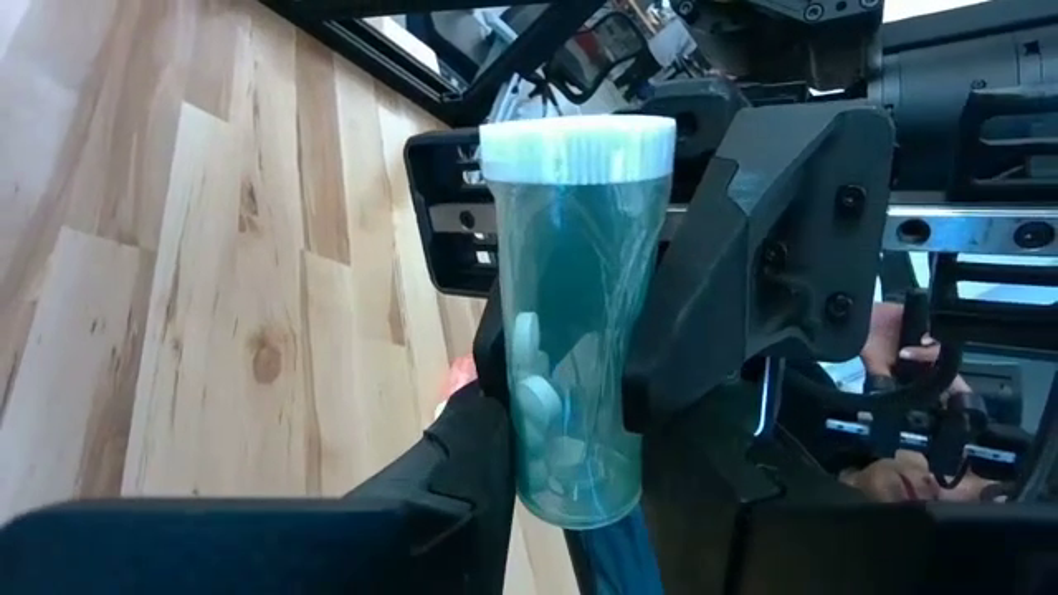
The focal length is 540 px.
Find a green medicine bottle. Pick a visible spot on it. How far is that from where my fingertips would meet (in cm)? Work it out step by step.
Where the fingertips would meet: at (582, 395), depth ~ 11.0 cm
Green medicine bottle: at (571, 331), depth ~ 8.3 cm
Forward = object depth - fingertip depth = 8.3 - 11.0 = -2.7 cm
Right of the fingertips ~ -0.4 cm
Down from the fingertips ~ -1.4 cm
Total distance = sqrt(forward**2 + right**2 + down**2) = sqrt((-2.7)**2 + (-0.4)**2 + (-1.4)**2) = 3.1 cm
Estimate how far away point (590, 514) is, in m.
0.090
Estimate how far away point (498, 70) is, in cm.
67.6
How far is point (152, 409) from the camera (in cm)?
26.7
